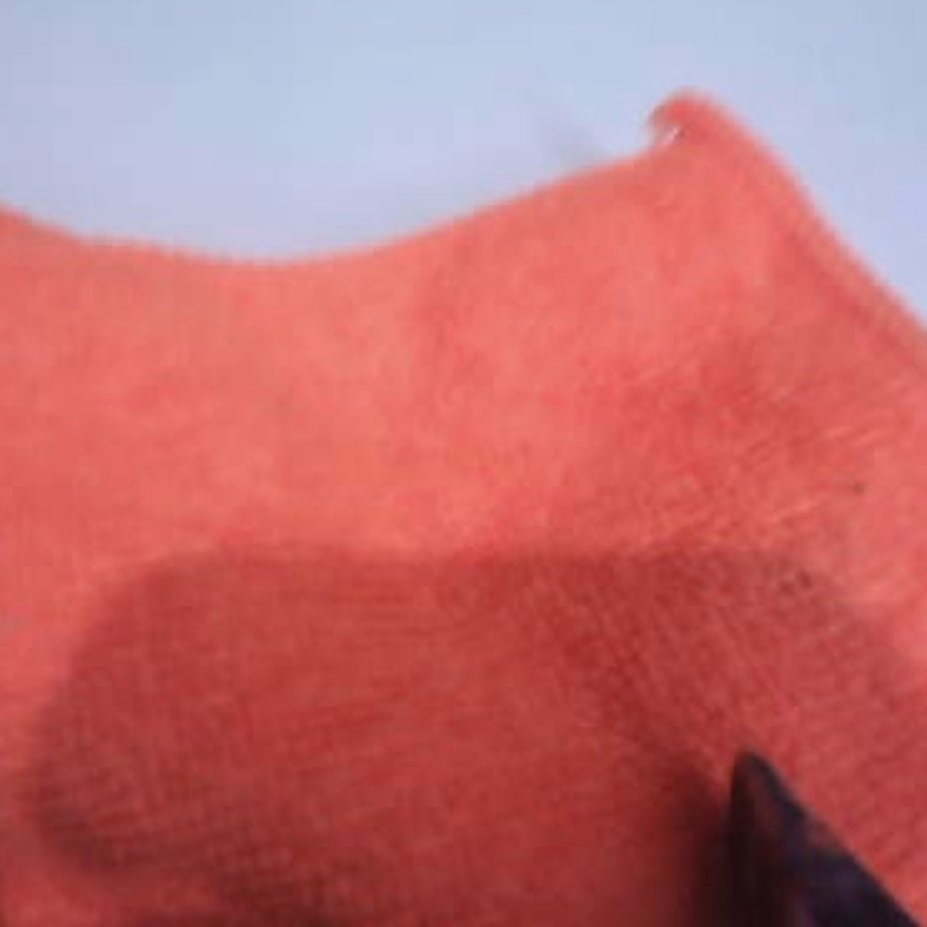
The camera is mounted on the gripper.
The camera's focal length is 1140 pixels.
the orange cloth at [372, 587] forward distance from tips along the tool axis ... 28 millimeters
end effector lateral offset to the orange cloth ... right: 2 millimeters
